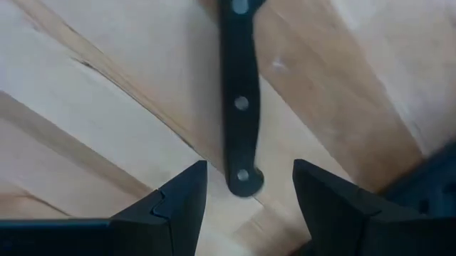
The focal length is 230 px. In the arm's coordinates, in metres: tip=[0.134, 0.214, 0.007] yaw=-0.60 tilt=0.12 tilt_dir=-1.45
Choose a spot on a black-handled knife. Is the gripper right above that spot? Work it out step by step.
Black-handled knife: at (240, 107)
Spot straight below the gripper: (250, 149)
Error right in the picture ≈ -0.006 m
Error up in the picture ≈ 0.025 m
Picture right, in the arm's axes = (cos(yaw), sin(yaw)) = (cos(-0.60), sin(-0.60)) = (0.825, -0.565)
Picture up, in the arm's axes = (-sin(yaw), cos(yaw)) = (0.565, 0.825)
Move = error right × picture right + error up × picture up = -0.006 × (0.825, -0.565) + 0.025 × (0.565, 0.825) = (0.009, 0.024) m
New position = tip + move = (0.134, 0.214) + (0.009, 0.024) = (0.143, 0.238) m
Length of the move = √(0.009² + 0.024²) = 0.026 m
Lined up (within 0.02 m)? 0.026 ≥ 0.02, so no
